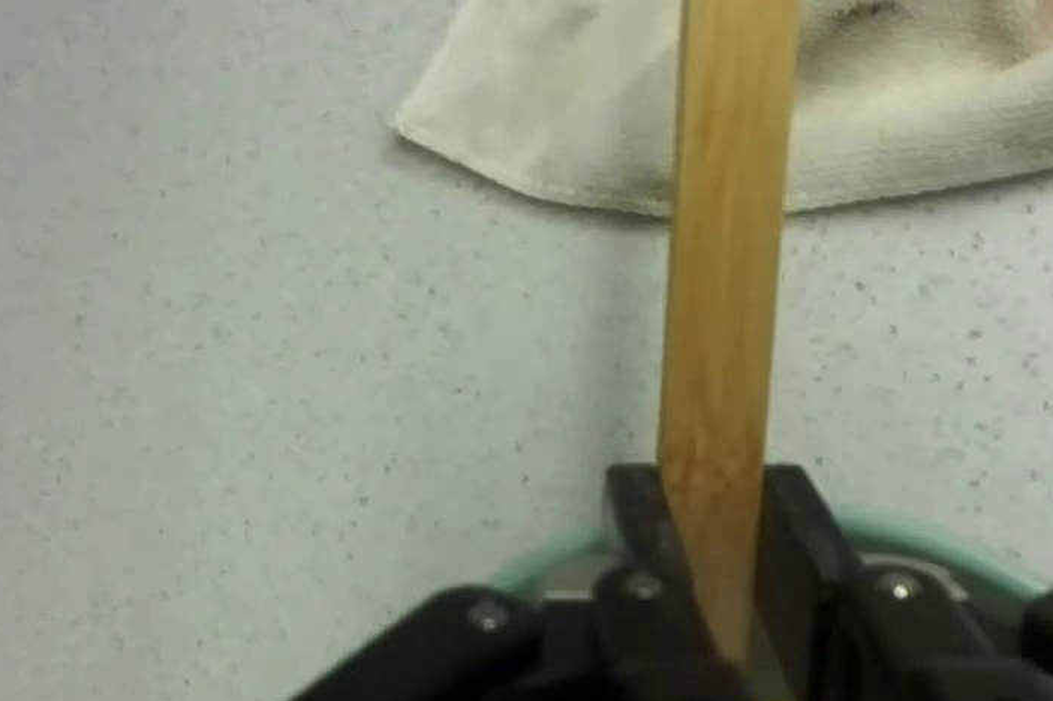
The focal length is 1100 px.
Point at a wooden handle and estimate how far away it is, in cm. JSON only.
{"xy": [704, 273], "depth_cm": 15.8}
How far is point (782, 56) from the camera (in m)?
0.153
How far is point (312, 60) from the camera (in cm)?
35.7
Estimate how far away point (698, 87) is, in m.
0.154
